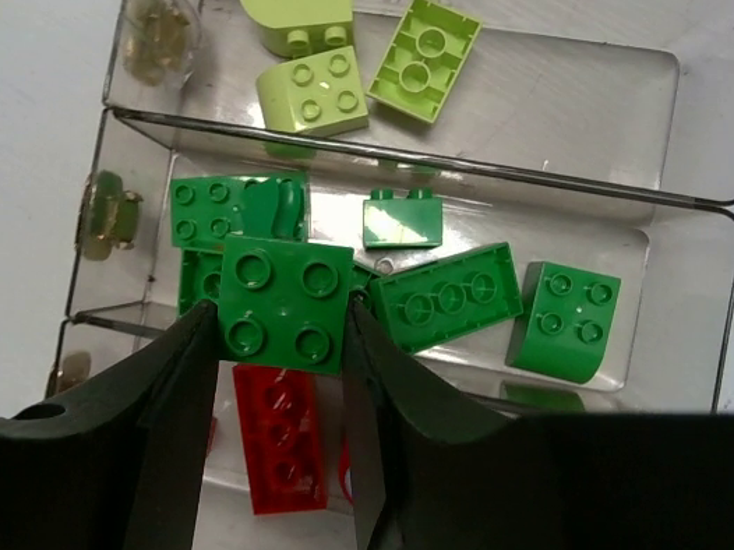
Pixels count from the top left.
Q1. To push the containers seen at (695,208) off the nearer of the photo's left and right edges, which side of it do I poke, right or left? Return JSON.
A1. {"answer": "left"}

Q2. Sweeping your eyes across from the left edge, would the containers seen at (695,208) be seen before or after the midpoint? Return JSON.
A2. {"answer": "after"}

